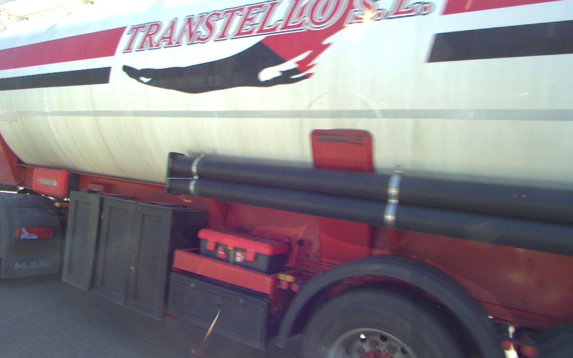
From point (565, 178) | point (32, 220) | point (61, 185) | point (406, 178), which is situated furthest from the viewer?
point (61, 185)

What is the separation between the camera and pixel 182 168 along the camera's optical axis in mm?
3475

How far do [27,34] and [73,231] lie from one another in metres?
2.61

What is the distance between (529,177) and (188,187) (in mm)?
2819

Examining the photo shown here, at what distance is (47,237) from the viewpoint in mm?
3783

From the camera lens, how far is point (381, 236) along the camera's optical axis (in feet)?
8.95

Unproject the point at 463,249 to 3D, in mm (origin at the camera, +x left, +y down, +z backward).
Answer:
(-1103, 427, -2347)

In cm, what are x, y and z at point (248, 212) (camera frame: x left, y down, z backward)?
(34, 29, -329)

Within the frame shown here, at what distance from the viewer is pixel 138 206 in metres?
3.74

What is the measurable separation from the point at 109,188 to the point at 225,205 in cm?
141

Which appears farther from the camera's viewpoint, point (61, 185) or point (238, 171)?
point (61, 185)

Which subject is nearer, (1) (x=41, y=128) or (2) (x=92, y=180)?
(2) (x=92, y=180)

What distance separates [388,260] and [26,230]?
4.00m

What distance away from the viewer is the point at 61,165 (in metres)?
4.67

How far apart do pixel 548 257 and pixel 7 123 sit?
19.1 feet

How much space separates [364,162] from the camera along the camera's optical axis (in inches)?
99.7

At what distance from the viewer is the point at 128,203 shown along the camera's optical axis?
4.08 m

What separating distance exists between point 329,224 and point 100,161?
2.77m

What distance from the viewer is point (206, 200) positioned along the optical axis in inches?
139

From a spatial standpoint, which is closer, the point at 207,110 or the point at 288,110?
the point at 288,110

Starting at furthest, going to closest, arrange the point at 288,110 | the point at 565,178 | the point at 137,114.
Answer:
the point at 137,114
the point at 288,110
the point at 565,178

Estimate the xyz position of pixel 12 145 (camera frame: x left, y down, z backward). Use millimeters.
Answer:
(3725, -431, -4891)

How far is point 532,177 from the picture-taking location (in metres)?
2.10
